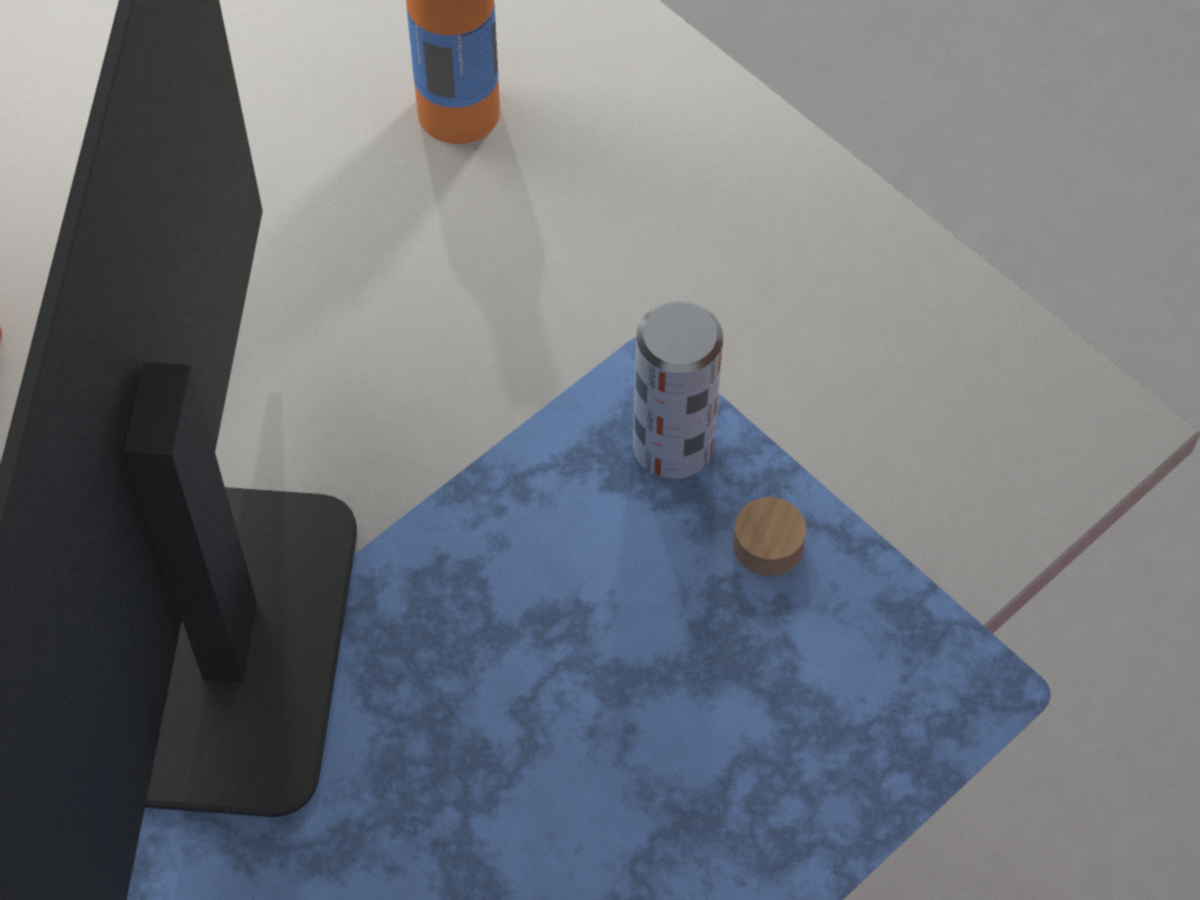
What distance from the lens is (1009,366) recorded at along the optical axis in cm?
150.1

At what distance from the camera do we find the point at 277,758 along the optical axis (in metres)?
1.339

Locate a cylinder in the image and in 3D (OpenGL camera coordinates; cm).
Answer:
[769,536], at (10.7, -5.5, -140.5)

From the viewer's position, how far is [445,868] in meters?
1.314

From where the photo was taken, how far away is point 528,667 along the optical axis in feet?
4.535

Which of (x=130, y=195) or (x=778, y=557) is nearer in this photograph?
(x=130, y=195)

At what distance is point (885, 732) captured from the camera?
1360 mm

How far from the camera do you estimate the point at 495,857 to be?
4.323 ft

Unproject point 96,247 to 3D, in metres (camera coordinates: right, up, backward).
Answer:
(-0.240, 0.097, -1.063)

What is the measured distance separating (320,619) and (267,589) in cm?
4.0

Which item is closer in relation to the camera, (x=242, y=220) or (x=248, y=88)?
(x=242, y=220)

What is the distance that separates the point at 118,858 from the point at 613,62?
724 millimetres

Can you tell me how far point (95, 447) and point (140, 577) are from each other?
0.130 meters

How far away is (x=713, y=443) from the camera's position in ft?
4.747

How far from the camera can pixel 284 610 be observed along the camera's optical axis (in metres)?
1.391

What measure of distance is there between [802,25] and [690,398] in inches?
55.54

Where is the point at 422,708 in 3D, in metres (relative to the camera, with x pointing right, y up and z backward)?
(-0.109, -0.159, -1.368)

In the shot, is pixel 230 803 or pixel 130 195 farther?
pixel 230 803
